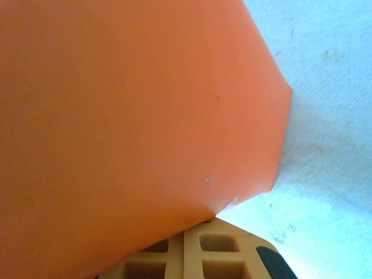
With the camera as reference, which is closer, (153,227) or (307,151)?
(153,227)

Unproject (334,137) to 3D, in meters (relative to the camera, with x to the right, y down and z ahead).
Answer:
(0.085, 0.000, 0.129)

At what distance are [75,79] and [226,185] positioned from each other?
0.062 metres

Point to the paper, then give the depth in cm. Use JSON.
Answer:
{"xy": [117, 116], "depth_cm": 4.4}

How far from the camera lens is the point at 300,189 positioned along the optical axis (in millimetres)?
137

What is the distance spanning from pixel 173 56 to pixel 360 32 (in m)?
0.130

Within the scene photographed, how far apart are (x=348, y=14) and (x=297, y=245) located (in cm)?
13.6

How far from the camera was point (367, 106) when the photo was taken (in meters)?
0.122

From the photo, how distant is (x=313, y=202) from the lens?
0.436 feet

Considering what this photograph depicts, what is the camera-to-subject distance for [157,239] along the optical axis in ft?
0.219

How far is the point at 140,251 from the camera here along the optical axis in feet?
0.213

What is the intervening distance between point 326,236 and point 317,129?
0.200ft

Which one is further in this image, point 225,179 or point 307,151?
point 307,151

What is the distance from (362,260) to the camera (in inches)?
4.72

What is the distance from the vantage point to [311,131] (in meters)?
0.136

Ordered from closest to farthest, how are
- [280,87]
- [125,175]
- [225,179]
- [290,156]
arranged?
[125,175] → [225,179] → [280,87] → [290,156]

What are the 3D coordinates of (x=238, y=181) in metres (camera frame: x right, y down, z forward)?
(0.021, 0.017, 0.091)

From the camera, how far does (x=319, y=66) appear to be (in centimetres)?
13.5
